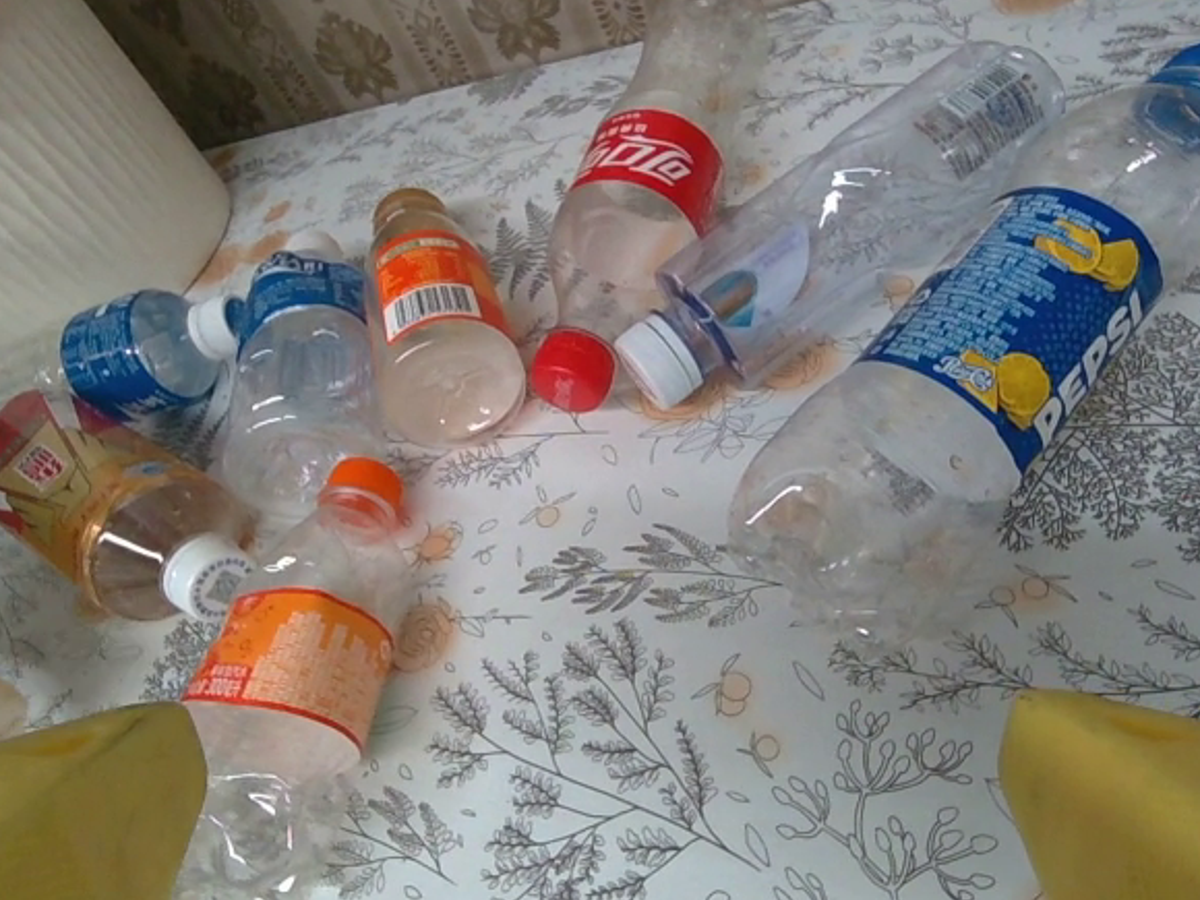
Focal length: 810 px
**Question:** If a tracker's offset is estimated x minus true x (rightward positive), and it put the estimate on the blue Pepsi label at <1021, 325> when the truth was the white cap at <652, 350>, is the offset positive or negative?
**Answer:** Positive

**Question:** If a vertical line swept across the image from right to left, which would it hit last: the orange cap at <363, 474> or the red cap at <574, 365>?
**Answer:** The orange cap

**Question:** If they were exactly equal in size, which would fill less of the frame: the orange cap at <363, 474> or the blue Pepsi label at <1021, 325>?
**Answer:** The orange cap

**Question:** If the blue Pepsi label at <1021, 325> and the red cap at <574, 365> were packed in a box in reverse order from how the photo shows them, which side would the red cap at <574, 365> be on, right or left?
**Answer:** Right

